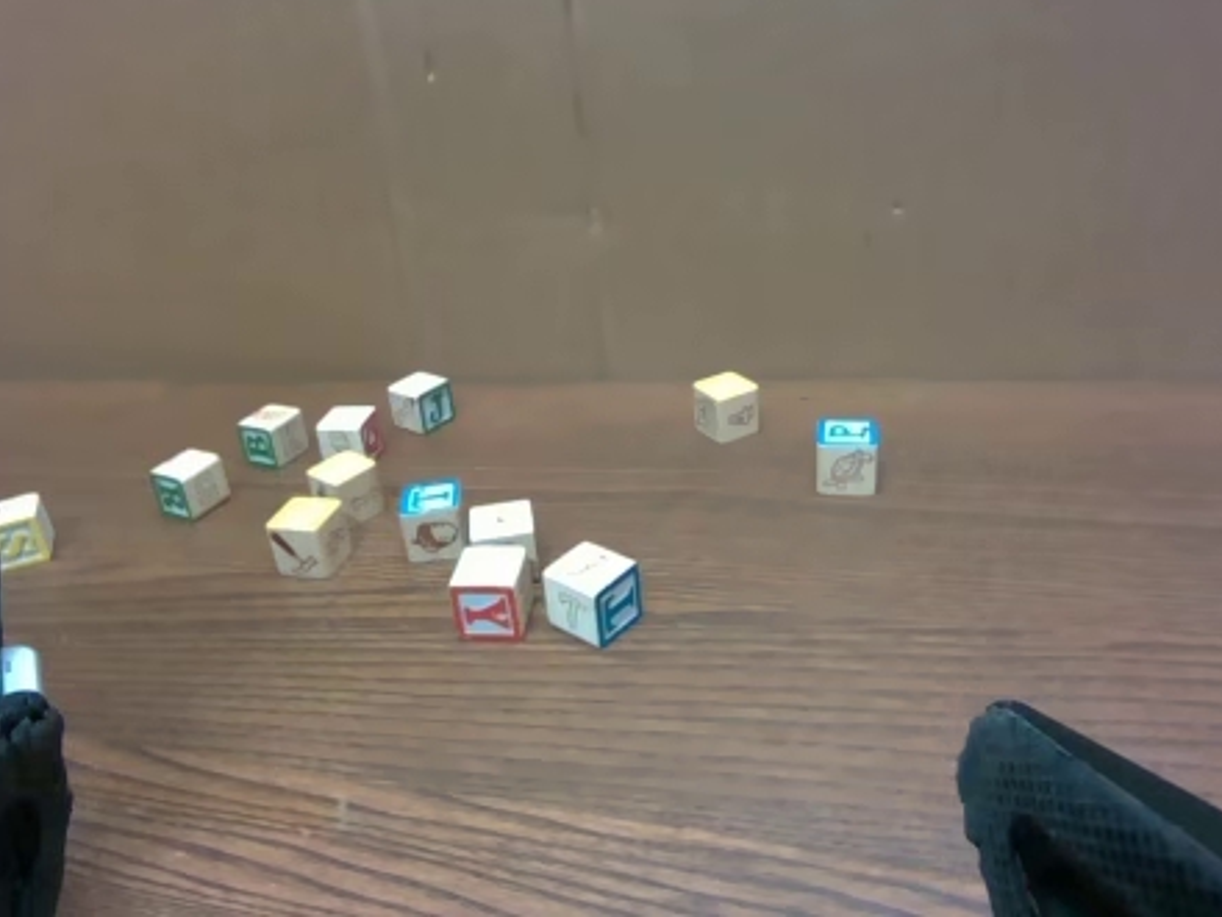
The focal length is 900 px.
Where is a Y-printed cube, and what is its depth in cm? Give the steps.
Pixel: (592, 573)
Endpoints: (549, 570), (640, 616)
Span in the image = sqrt((640 - 549)**2 + (616 - 570)**2) = 102 px
Actual span ~ 4.6 cm
Distance = focal length * actual span / span in the image = 900 * 4.6 / 102 = 40.6 cm
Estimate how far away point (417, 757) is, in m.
0.346
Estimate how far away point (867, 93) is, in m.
0.525
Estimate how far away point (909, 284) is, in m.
0.567
